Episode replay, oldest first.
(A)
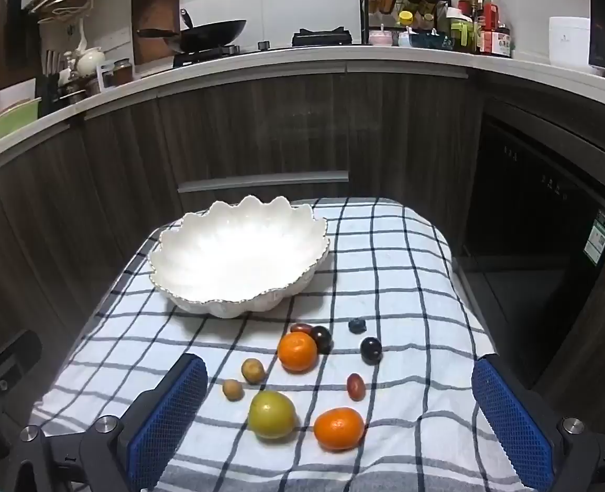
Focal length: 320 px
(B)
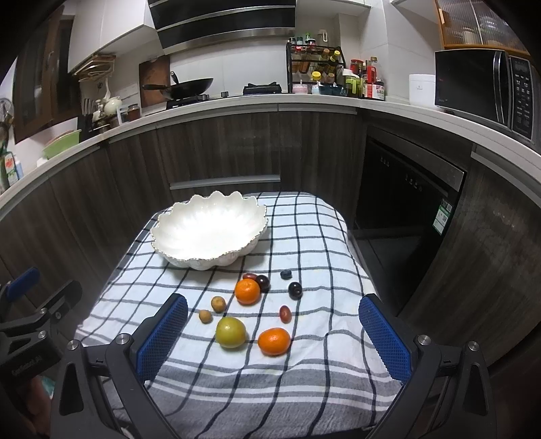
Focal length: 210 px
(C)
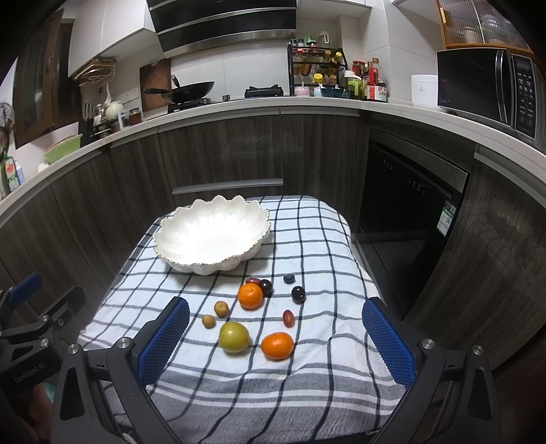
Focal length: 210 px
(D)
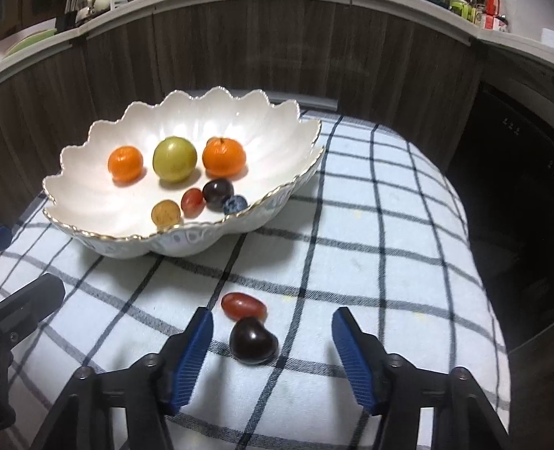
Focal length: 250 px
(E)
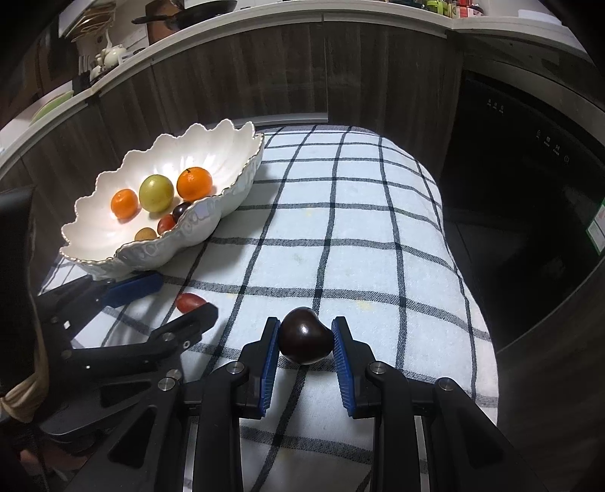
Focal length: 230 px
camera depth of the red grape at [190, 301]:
15.8 cm
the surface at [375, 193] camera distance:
23.9 cm
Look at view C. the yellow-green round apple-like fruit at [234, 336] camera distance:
26.3 cm
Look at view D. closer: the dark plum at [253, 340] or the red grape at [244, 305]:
The dark plum
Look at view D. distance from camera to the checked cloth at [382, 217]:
22.7 cm
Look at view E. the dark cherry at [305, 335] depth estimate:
10.3 cm
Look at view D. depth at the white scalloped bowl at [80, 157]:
21.3 cm
